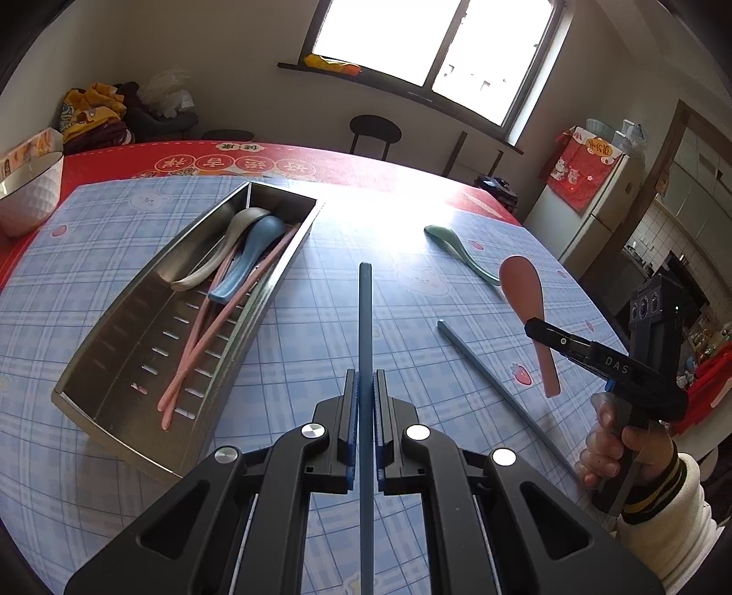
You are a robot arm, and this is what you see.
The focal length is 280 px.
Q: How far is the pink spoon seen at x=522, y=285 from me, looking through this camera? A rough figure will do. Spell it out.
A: Twenty-two centimetres.
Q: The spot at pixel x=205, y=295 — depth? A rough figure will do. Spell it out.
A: Twenty centimetres.
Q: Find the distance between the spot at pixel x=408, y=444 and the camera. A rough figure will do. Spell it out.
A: Seven centimetres.
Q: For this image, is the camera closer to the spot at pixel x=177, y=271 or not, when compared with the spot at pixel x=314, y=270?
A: Yes.
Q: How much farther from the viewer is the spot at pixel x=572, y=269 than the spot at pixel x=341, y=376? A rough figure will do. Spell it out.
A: One hundred thirty-nine centimetres.
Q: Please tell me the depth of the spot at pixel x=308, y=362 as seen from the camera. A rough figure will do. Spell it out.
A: Nineteen centimetres.
